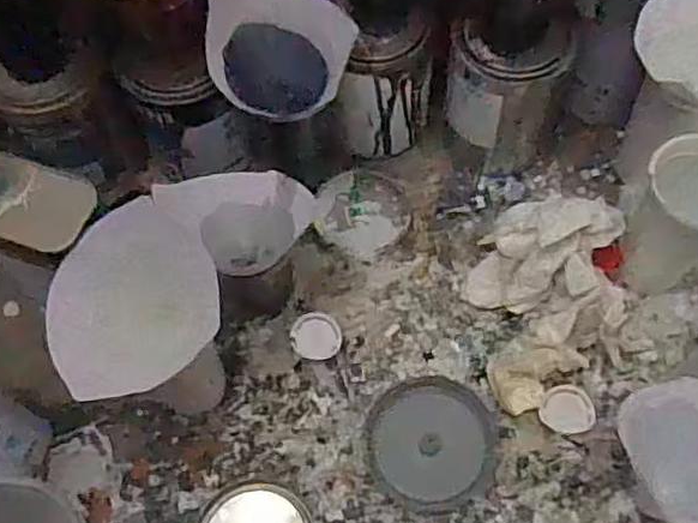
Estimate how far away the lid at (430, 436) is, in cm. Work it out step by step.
Edge pixels: (430, 376), (430, 513)
Physical size ≈ 11.2 cm
Size in pixels = 513 − 376 = 137 px
Focal length ≈ 740 px
Depth = focal length × physical size ÷ size in pixels = 740 × 11.2 ÷ 137 = 60.5 cm
